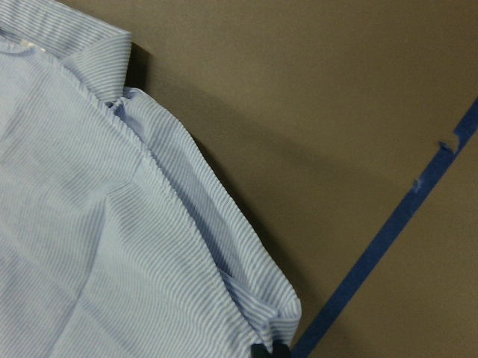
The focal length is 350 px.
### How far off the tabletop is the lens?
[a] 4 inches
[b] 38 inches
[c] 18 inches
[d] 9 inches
d

